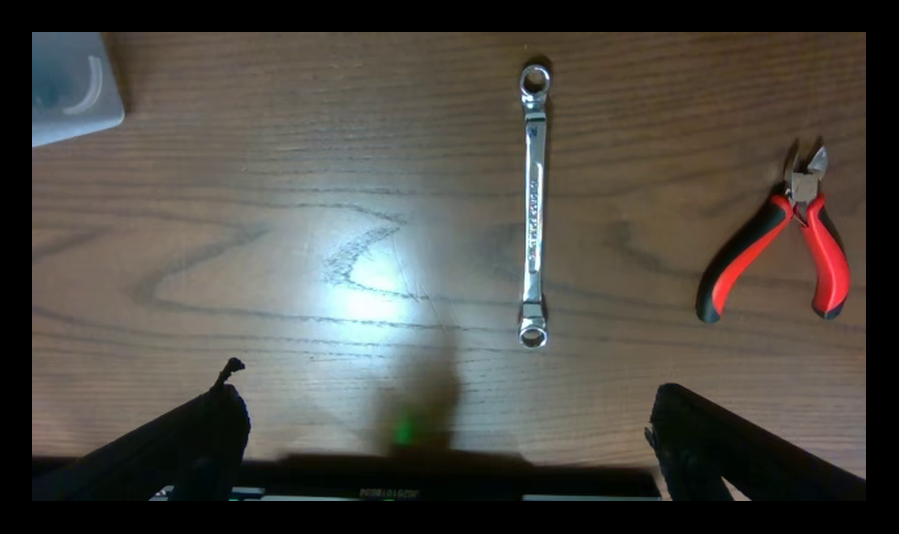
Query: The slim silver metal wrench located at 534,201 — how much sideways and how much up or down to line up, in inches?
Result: 2 inches to the right, 0 inches up.
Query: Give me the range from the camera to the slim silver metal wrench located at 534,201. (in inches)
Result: ~9 inches.
